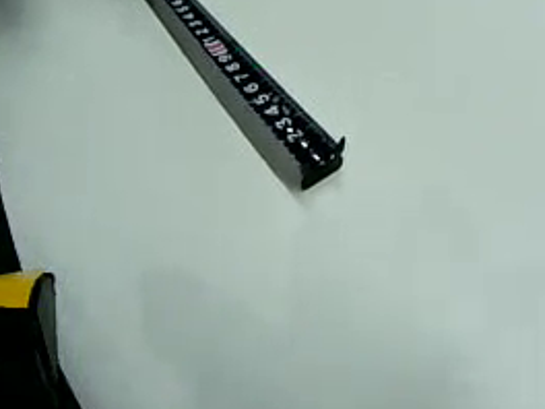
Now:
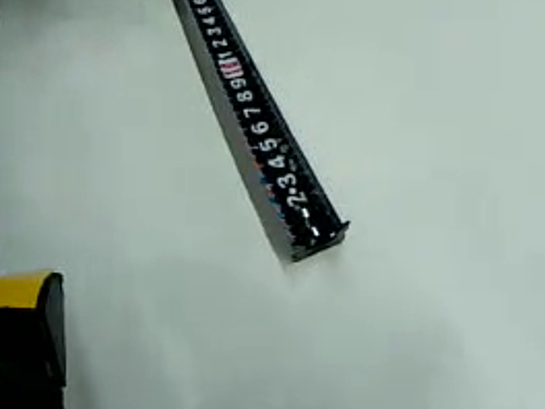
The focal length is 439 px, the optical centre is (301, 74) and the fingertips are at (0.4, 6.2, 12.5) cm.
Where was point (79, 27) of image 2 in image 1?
[67, 40]
